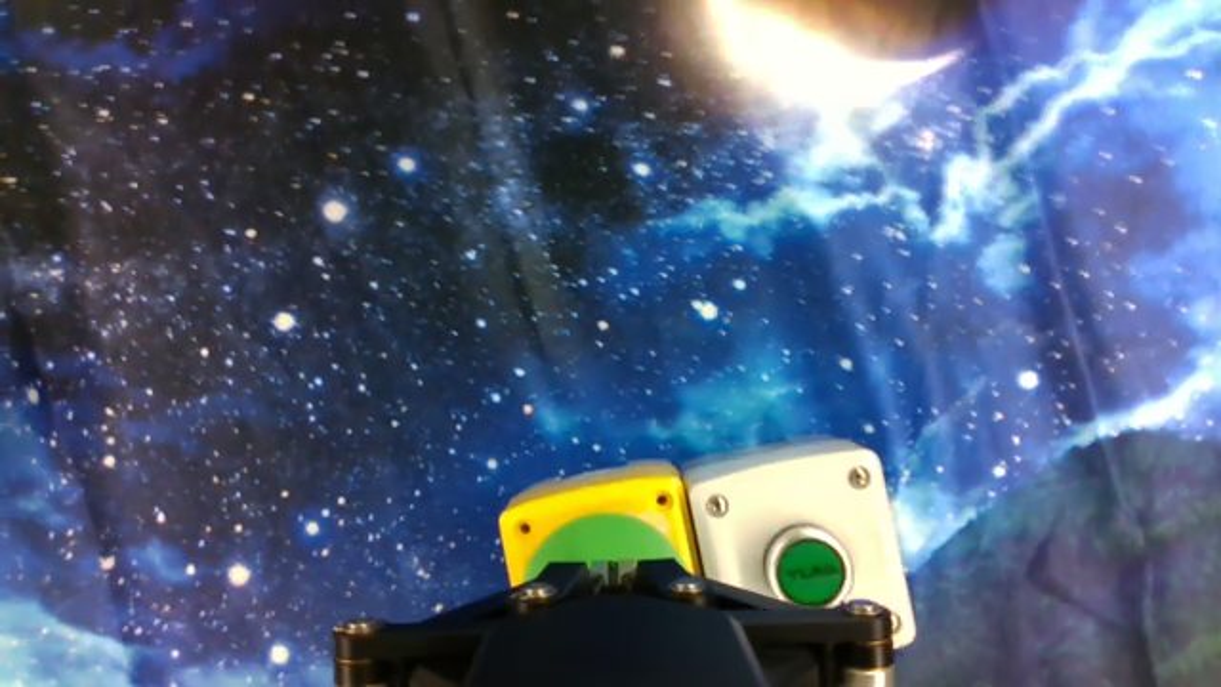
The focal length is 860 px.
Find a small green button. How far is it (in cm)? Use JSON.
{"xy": [811, 571], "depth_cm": 29.8}
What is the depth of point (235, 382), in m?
0.384
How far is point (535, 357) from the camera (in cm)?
38.3
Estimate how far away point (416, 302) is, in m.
0.383
